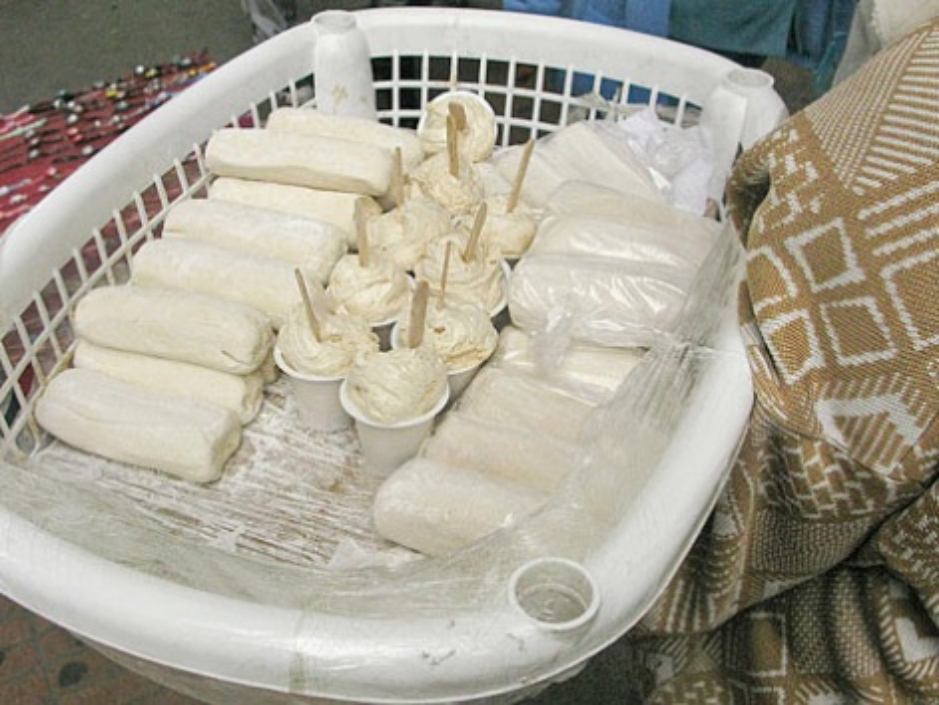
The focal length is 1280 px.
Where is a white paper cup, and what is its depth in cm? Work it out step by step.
Pixel: (389, 437)
Edges: (359, 437), (431, 429)
Apparent size = √((431 − 359)² + (437 − 429)²) = 72 px
Physical size ≈ 4.3 cm
Depth = focal length × physical size / apparent size = 1280 × 4.3 / 72 = 76.4 cm
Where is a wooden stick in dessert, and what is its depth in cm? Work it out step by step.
Pixel: (519, 176)
Edges: (509, 212), (533, 138)
Apparent size = √((533 − 509)² + (212 − 138)²) = 78 px
Physical size ≈ 5.2 cm
Depth = focal length × physical size / apparent size = 1280 × 5.2 / 78 = 85.3 cm
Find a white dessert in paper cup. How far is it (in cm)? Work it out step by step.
Pixel: (393, 403)
Edges: (371, 472), (413, 349)
Apparent size = √((413 − 371)² + (472 − 349)²) = 130 px
Physical size ≈ 7.6 cm
Depth = focal length × physical size / apparent size = 1280 × 7.6 / 130 = 74.8 cm
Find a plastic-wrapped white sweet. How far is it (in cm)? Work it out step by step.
Pixel: (138, 425)
Edges: (40, 399), (236, 449)
Apparent size = √((236 − 40)² + (449 − 399)²) = 202 px
Physical size ≈ 12.1 cm
Depth = focal length × physical size / apparent size = 1280 × 12.1 / 202 = 76.7 cm
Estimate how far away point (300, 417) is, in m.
0.82
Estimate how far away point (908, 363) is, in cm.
57.5
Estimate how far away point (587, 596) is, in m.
0.56
